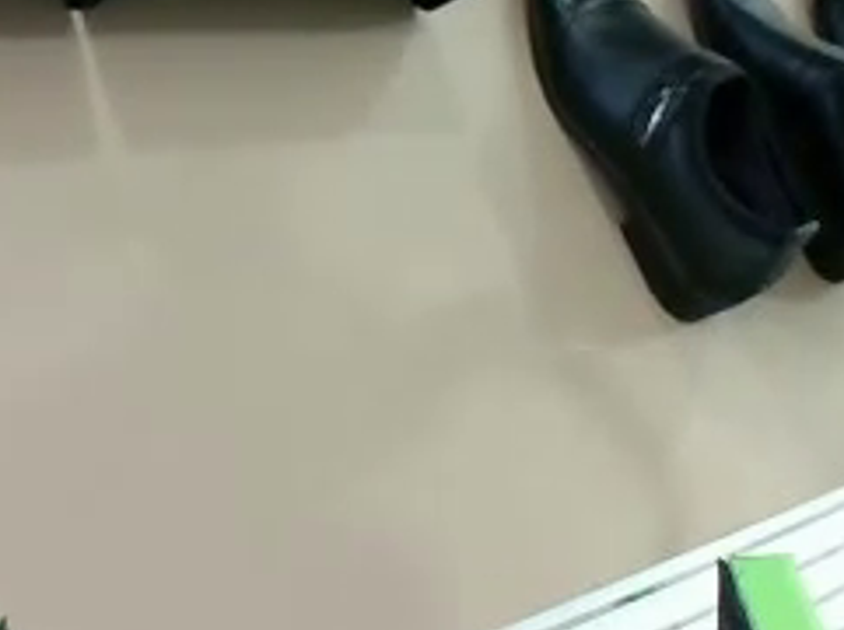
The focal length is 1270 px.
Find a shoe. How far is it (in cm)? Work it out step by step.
Pixel: (663, 113)
Edges: (585, 154), (738, 70)
Size in pixels = sqrt((738 - 585)^2 + (154 - 70)^2) = 175 px
Physical size: about 10.6 cm
Distance from the camera = focal length * physical size / size in pixels = 1270 * 10.6 / 175 = 76.9 cm
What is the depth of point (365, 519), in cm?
59.8
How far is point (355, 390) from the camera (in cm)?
62.5
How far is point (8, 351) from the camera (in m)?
0.547
